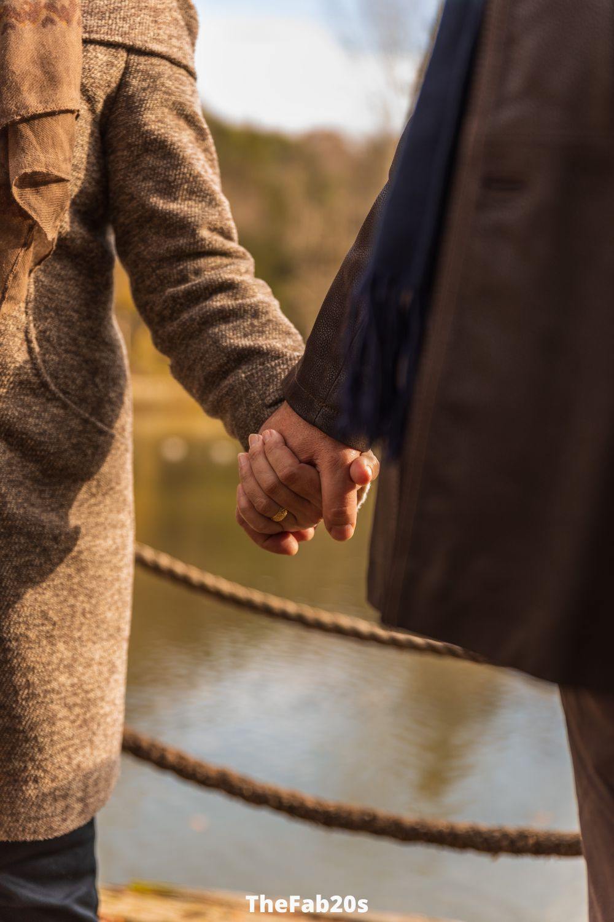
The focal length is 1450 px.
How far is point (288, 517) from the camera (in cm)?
139.3
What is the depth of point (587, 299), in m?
0.987
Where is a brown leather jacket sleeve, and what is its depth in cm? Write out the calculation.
Position in the image: (331, 345)
Endpoints: (313, 424), (387, 184)
Span in pixels = sqrt((387 - 313)^2 + (424 - 184)^2) = 251 px
Physical span ≈ 22.0 cm
Distance from the camera = focal length * physical span / span in pixels = 1450 * 22.0 / 251 = 127.1 cm
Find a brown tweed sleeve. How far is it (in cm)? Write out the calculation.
Position in the image: (193, 252)
Endpoints: (129, 55), (250, 431)
Span in pixels = sqrt((250 - 129)^2 + (431 - 55)^2) = 395 px
Physical span ≈ 38.3 cm
Distance from the camera = focal length * physical span / span in pixels = 1450 * 38.3 / 395 = 140.6 cm
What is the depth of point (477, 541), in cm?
101.0
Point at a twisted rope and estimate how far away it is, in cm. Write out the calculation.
Position in the image: (352, 812)
Endpoints: (123, 750), (576, 857)
Span in pixels = sqrt((576 - 123)^2 + (857 - 750)^2) = 465 px
Physical span ≈ 62.0 cm
Distance from the camera = focal length * physical span / span in pixels = 1450 * 62.0 / 465 = 193.3 cm
